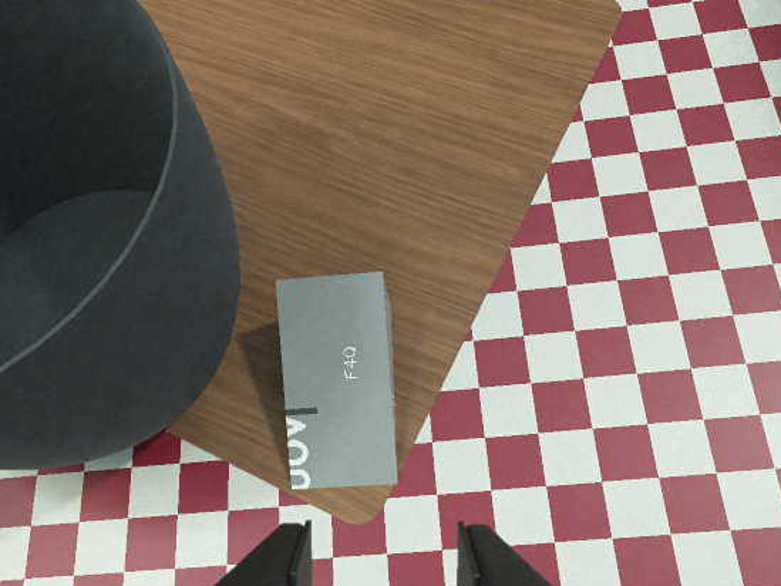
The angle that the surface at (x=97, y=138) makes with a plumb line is 15°.
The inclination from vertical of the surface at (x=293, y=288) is 66°.
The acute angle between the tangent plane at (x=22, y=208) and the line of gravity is 20°.
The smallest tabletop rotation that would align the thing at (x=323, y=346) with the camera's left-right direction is 88°.
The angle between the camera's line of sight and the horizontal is 63°.
